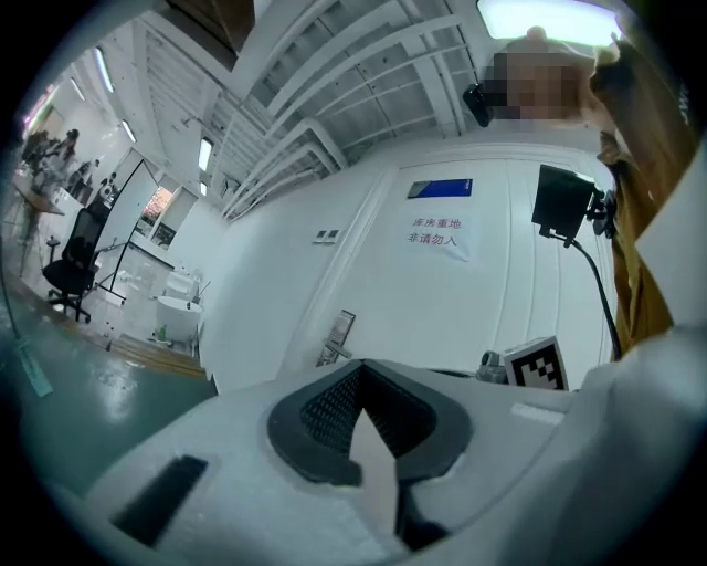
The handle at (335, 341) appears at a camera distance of 24.0 inches.
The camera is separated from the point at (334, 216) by 40.5 inches.
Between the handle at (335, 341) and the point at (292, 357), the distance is 10.2 inches.
